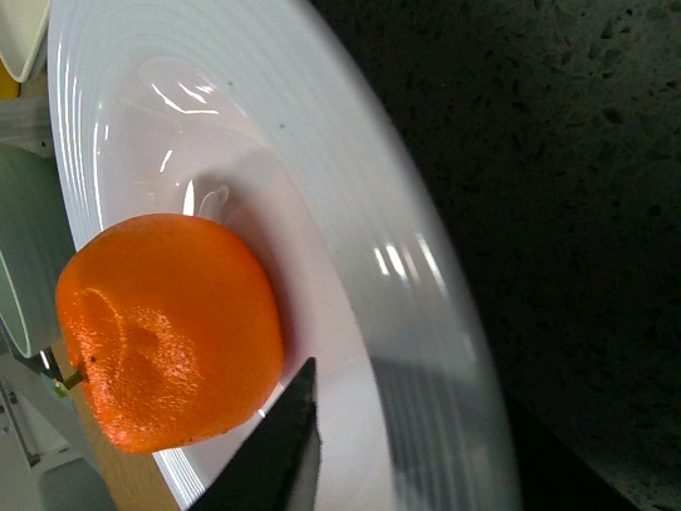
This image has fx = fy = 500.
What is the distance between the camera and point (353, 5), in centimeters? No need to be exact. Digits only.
11
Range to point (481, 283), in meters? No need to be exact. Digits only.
0.11
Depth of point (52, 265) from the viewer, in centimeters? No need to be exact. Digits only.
26
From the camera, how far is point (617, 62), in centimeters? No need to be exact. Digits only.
8
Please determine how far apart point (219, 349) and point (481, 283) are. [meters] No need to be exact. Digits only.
0.07
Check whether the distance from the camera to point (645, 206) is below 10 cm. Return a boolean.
True
